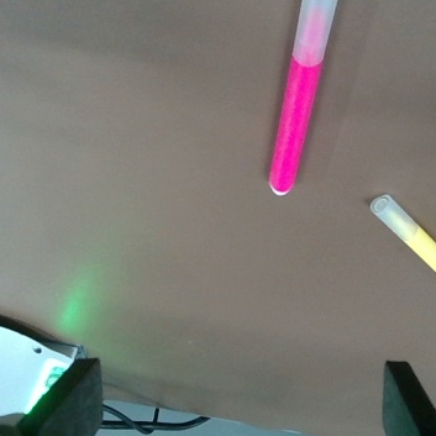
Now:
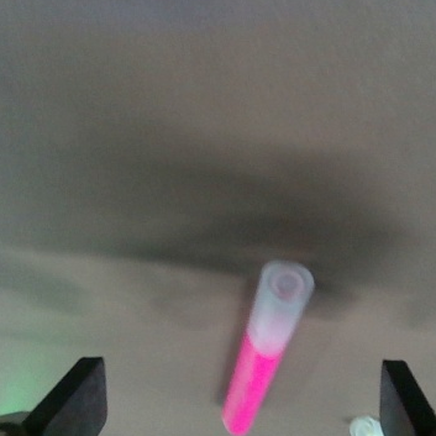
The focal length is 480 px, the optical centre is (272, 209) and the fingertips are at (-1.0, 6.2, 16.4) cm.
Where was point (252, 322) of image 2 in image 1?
[297, 40]
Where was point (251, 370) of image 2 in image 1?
[295, 90]
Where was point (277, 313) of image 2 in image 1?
[316, 7]
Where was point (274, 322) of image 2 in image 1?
[314, 20]
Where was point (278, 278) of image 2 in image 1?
out of view
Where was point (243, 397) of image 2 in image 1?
[288, 127]
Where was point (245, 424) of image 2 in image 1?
[290, 171]
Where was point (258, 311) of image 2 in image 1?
[302, 21]
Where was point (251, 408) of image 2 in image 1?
[295, 144]
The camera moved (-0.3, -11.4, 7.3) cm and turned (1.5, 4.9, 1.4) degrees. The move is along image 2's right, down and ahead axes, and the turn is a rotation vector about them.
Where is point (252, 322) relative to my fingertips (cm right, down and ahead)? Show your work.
Match in image 1: (297, 40)
Lens distortion: small
Without the rotation = (297, 40) rotated by (-1.5, -4.9, -1.4) degrees = (252, 54)
Disparity in y = 54 - 322 = -268 px
Pixels from centre = 54 - 209 = -155 px
Depth = (focal length × move down - pixels from centre × move ahead) / disparity = (480 × (-11.4) - (-155) × 7.3) / (-268) = (-5472 - (-1131.5)) / (-268) = -4340.5 / (-268) = 16.2 cm
Right of the camera = (x - centre x) × depth / focal length = (252 - 272) × 16.2 / 480 = -0.7 cm
Down from the camera = (y - centre y) × depth / focal length = (322 - 209) × 16.2 / 480 = 3.8 cm
From the fingertips = (right, down, depth) - fingertips = (-0.7, 3.8, 16.2) - (-1.0, 6.2, 16.4) = (0.3, -2.4, -0.2) cm
Would closing now pinch that exact spot? no
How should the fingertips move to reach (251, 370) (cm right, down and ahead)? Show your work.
Match in image 1: (295, 90)
Lens distortion: small
Without the rotation = (295, 90) rotated by (-1.5, -4.9, -1.4) degrees = (251, 103)
Disparity in y = 103 - 370 = -267 px
Pixels from centre = 103 - 209 = -106 px
Depth = (focal length × move down - pixels from centre × move ahead) / disparity = (480 × (-11.4) - (-106) × 7.3) / (-267) = (-5472 - (-773.8)) / (-267) = -4698.2 / (-267) = 17.6 cm
Right of the camera = (x - centre x) × depth / focal length = (251 - 272) × 17.6 / 480 = -0.8 cm
Down from the camera = (y - centre y) × depth / focal length = (370 - 209) × 17.6 / 480 = 5.9 cm
From the fingertips = (right, down, depth) - fingertips = (-0.8, 5.9, 17.6) - (-1.0, 6.2, 16.4) = (0.2, -0.3, 1.2) cm
Would closing now pinch that exact spot? maybe
